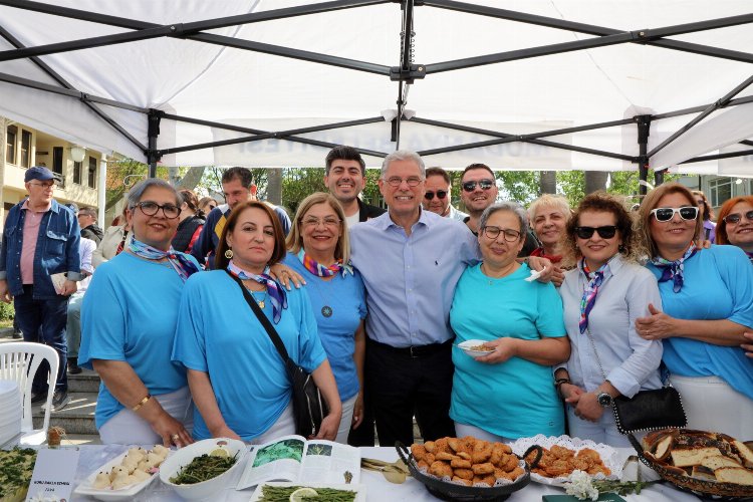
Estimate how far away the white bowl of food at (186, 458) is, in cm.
173.0
